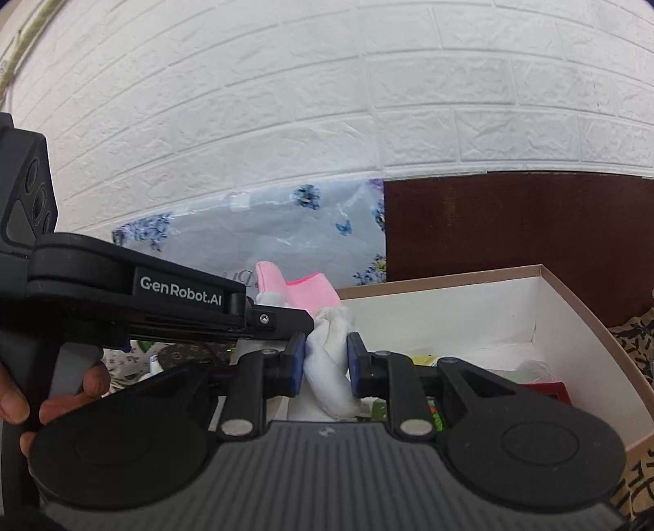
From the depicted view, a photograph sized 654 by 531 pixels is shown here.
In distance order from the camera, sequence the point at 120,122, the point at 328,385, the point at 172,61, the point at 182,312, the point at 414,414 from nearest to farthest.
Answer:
1. the point at 414,414
2. the point at 182,312
3. the point at 328,385
4. the point at 172,61
5. the point at 120,122

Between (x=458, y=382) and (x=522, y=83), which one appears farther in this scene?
(x=522, y=83)

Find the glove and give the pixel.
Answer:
[327, 360]

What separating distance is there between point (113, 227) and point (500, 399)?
2.174 feet

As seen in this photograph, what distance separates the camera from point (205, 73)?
38.2 centimetres

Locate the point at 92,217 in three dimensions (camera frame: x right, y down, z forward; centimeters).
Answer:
(-50.7, -10.7, 50.3)

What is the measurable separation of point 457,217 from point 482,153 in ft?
0.344

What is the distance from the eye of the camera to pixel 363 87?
1.202 feet

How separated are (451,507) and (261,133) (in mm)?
458

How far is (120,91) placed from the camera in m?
0.401

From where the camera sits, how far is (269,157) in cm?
42.1

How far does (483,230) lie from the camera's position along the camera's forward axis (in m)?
0.373

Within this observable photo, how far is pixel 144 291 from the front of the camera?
0.081 m

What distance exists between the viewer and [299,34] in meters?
0.345

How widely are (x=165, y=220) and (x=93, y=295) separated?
1.506ft

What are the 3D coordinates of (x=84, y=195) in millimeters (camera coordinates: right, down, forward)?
(-528, -155, 488)

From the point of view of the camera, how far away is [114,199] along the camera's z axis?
0.482m

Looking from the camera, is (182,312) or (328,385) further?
(328,385)
